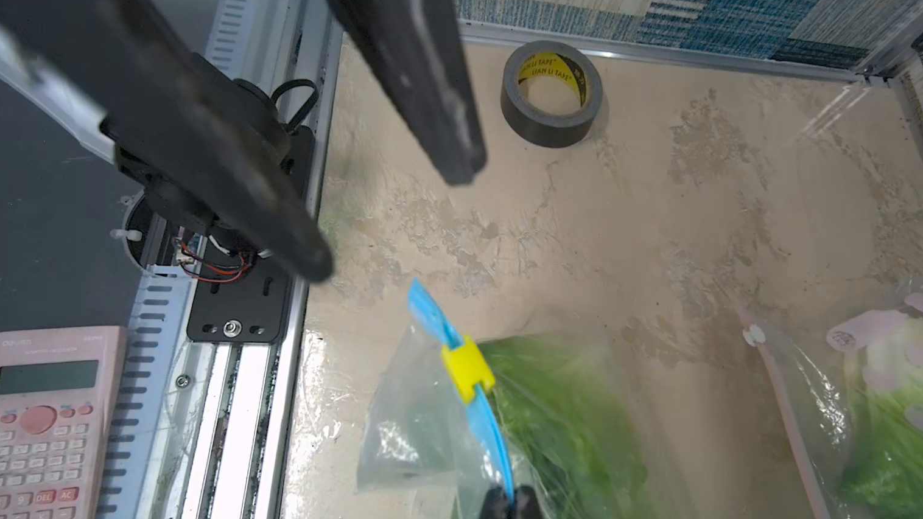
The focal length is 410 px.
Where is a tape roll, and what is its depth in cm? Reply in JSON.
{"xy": [544, 56], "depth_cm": 44.6}
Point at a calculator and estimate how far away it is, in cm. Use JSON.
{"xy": [49, 373], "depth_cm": 29.6}
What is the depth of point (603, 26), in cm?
55.0
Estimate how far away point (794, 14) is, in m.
0.536
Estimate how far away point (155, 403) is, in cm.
31.7
